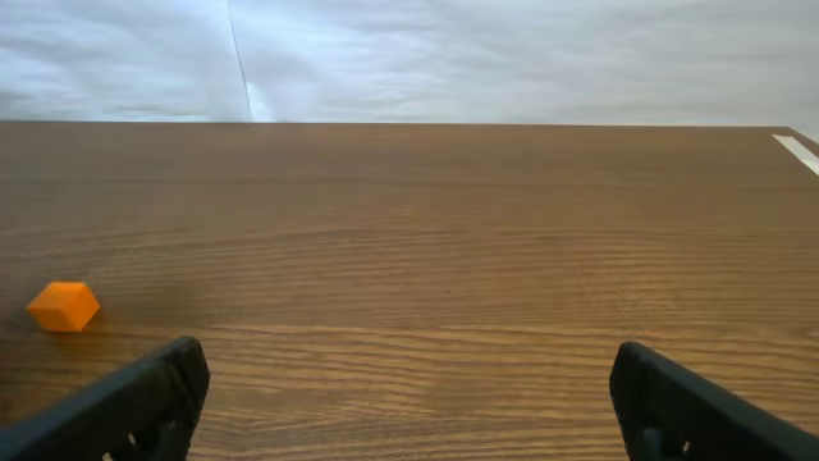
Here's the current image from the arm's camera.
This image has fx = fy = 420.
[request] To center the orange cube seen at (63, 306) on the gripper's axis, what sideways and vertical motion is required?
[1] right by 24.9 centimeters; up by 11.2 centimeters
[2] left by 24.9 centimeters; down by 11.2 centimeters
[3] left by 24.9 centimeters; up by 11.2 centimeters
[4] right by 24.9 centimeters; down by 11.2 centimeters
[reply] [2]
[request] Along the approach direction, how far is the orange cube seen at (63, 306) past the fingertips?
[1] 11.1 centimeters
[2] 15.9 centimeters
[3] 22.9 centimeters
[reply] [2]
